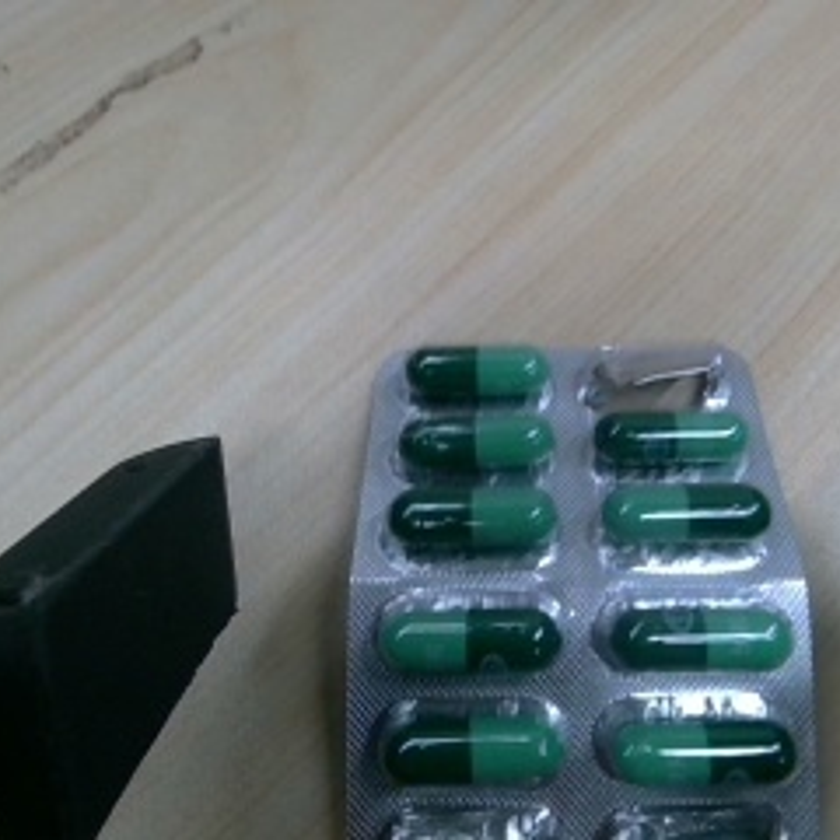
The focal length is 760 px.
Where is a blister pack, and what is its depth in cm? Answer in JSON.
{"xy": [582, 621], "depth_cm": 9.5}
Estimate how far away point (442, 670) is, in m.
0.09
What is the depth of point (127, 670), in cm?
6.8
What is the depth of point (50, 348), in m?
0.12
